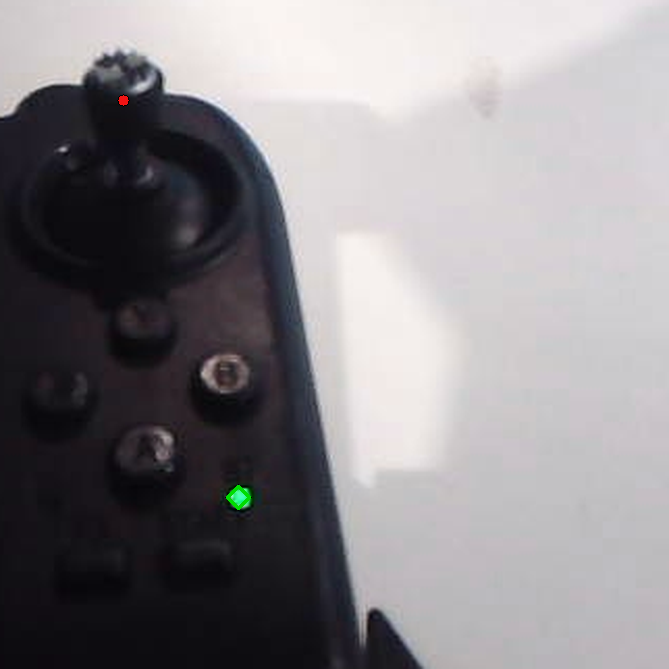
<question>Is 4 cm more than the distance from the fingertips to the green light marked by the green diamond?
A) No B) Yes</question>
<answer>B)</answer>
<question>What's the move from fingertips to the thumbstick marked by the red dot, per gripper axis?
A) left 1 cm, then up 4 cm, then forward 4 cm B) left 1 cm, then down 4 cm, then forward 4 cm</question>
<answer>A)</answer>
